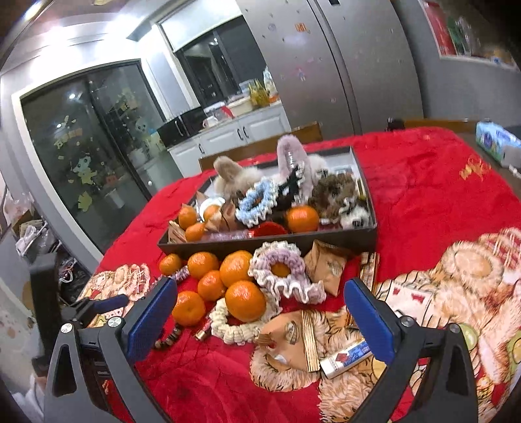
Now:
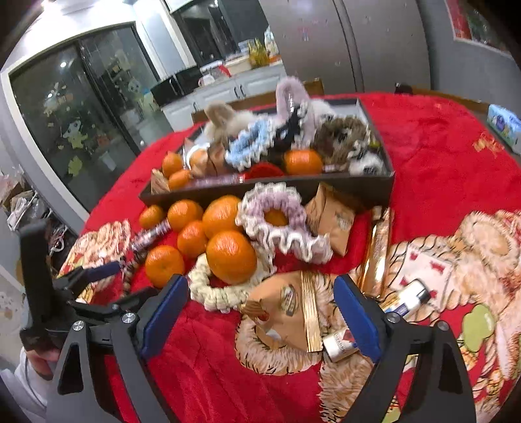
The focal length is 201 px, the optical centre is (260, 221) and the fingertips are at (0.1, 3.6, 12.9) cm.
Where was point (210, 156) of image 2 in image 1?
[223, 214]
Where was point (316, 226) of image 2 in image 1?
[312, 274]
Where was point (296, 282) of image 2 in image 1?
[298, 319]
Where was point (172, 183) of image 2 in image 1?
[189, 234]
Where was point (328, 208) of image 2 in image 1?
[321, 259]
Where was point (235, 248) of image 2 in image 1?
[249, 294]
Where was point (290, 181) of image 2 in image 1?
[291, 237]
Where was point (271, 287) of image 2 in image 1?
[278, 323]
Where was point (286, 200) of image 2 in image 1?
[288, 255]
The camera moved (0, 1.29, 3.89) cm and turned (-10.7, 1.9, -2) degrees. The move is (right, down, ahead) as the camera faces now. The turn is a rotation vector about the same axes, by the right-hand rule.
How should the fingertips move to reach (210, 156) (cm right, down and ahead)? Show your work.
Match in image 1: (223, 214)
Lens distortion: too large to triangulate
Depth ≈ 20.2 cm
Right of the camera ≈ -5.3 cm
Down from the camera ≈ -6.8 cm
Offset = (right, down, depth) - fingertips = (-5.3, -6.8, 20.2) - (0.1, 3.6, 12.9) = (-5.4, -10.4, 7.3) cm
If I closed now, would that point be between the fingertips? no
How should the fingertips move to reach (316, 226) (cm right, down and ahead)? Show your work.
Match in image 1: (312, 274)
Lens distortion: too large to triangulate
Depth ≈ 14.4 cm
Right of the camera = (x - centre x) · depth / focal length = (316 - 260) · 14.4 / 201 = 4.0 cm
Down from the camera = (y - centre y) · depth / focal length = (226 - 221) · 14.4 / 201 = 0.4 cm
Offset = (right, down, depth) - fingertips = (4.0, 0.4, 14.4) - (0.1, 3.6, 12.9) = (3.9, -3.2, 1.5) cm
If I closed now, would that point be between the fingertips? no
